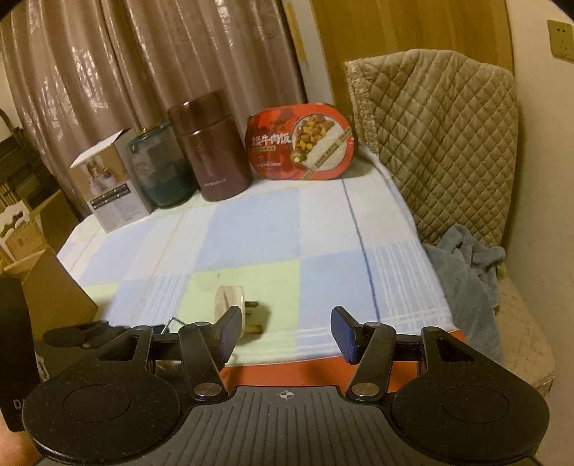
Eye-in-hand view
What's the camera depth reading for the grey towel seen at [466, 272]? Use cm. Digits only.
40.6
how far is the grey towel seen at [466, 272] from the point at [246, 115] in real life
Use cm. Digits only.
120.2
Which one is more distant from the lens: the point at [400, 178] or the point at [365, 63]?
point at [400, 178]
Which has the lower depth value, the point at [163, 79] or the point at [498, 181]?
point at [498, 181]
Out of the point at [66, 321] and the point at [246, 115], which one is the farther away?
point at [246, 115]
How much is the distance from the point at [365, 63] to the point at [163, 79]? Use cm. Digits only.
116.6
